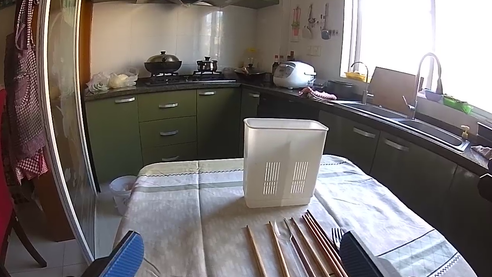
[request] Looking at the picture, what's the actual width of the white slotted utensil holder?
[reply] The white slotted utensil holder measures 14.1 cm across.
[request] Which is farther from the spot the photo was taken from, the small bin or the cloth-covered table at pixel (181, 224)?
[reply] Between the small bin and the cloth-covered table, the more distant from the lens is the small bin.
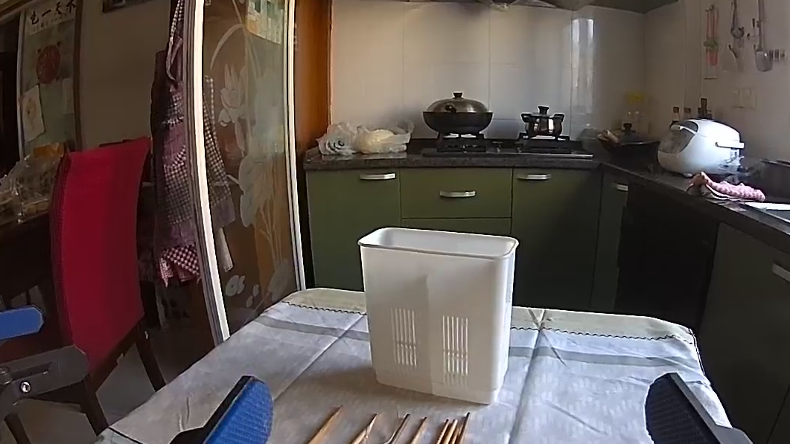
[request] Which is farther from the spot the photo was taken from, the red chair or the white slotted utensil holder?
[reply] Between the red chair and the white slotted utensil holder, the more distant from the lens is the red chair.
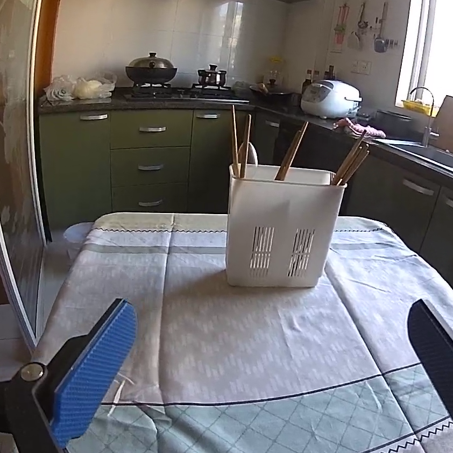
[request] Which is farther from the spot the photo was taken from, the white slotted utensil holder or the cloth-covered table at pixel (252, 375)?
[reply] Between the white slotted utensil holder and the cloth-covered table, the more distant from the lens is the white slotted utensil holder.
